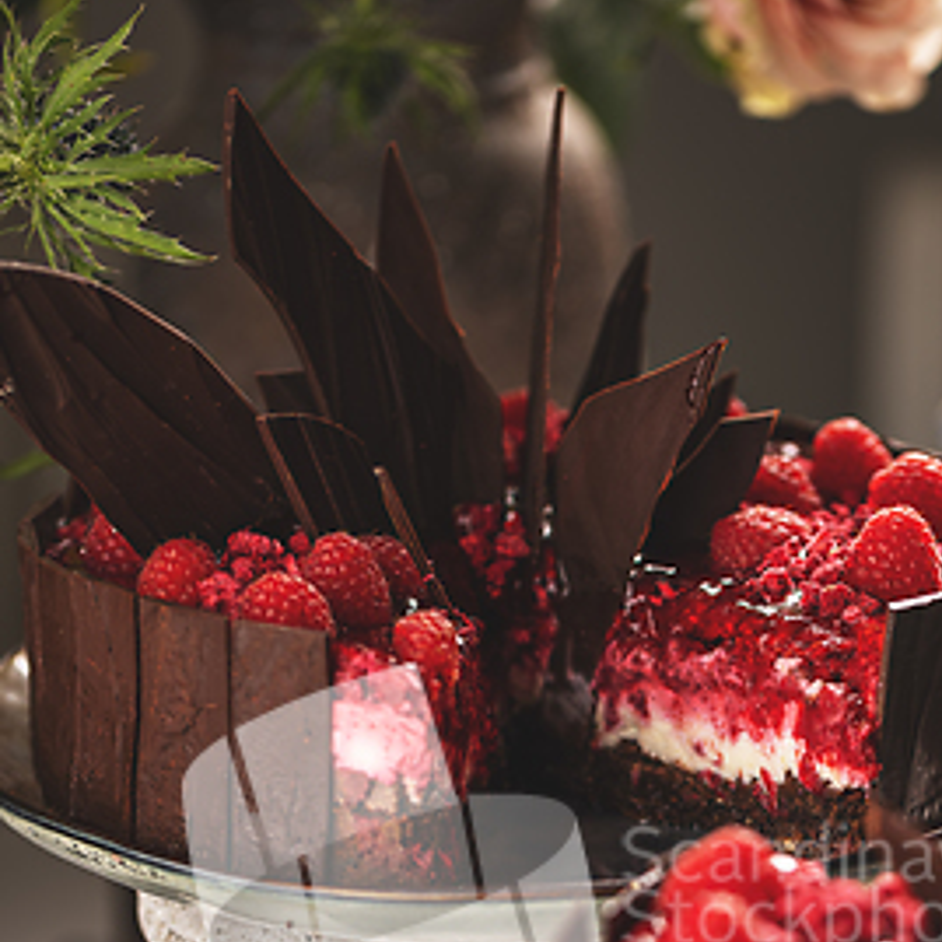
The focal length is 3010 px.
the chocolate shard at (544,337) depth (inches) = 24
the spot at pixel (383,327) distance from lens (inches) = 24
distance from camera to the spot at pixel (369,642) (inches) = 22
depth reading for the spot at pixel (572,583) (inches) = 24
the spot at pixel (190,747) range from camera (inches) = 22
